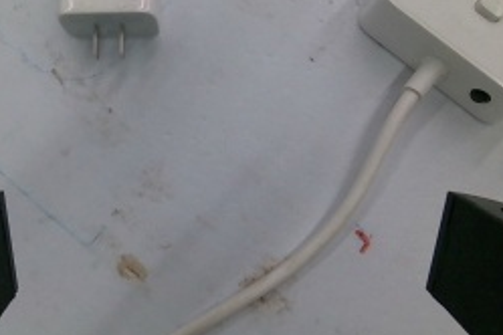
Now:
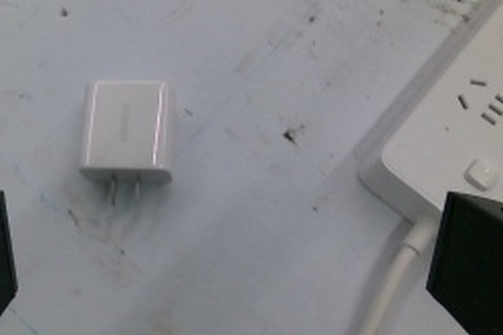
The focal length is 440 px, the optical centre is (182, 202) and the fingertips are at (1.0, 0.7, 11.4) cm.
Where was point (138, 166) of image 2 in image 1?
[121, 9]
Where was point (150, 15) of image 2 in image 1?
out of view
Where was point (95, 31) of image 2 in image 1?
out of view
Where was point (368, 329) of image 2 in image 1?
[364, 178]
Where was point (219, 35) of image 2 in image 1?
out of view
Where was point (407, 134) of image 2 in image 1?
out of view
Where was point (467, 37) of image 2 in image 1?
out of view
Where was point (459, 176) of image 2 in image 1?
[470, 7]
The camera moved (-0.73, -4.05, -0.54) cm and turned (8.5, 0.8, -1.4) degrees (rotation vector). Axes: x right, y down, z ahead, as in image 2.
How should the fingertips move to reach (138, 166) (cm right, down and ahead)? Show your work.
In image 1: (121, 9)
Lens distortion: small
Corrected for the turn = (121, 9) rotated by (-8.5, -0.8, 1.4) degrees = (122, 81)
Shift in y = 81 - 166 = -85 px
Pixels from centre = 81 - 202 = -121 px
Depth = (focal length × move down - pixels from centre × move ahead) / shift = (440 × (-4.05) - (-121) × (-0.54)) / (-85) = (-1782 - 65.34) / (-85) = -1847.34 / (-85) = 21.7 cm
Right of the camera = (x - centre x) × depth / focal length = (138 - 182) × 21.7 / 440 = -2.2 cm
Down from the camera = (y - centre y) × depth / focal length = (166 - 202) × 21.7 / 440 = -1.8 cm
Offset = (right, down, depth) - fingertips = (-2.2, -1.8, 21.7) - (1.0, 0.7, 11.4) = (-3.2, -2.5, 10.3) cm
If I closed now, would that point be between the fingertips? no
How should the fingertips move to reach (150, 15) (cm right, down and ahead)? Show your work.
In image 1: out of view, so can't triangulate
Depth by eye ≈ 26.6 cm
Right of the camera = (x - centre x) × depth / focal length = (150 - 182) × 26.6 / 440 = -1.9 cm
Down from the camera = (y - centre y) × depth / focal length = (15 - 202) × 26.6 / 440 = -11.3 cm
Offset = (right, down, depth) - fingertips = (-1.9, -11.3, 26.6) - (1.0, 0.7, 11.4) = (-2.9, -12.0, 15.2) cm
If I closed now, would that point be between the fingertips? no
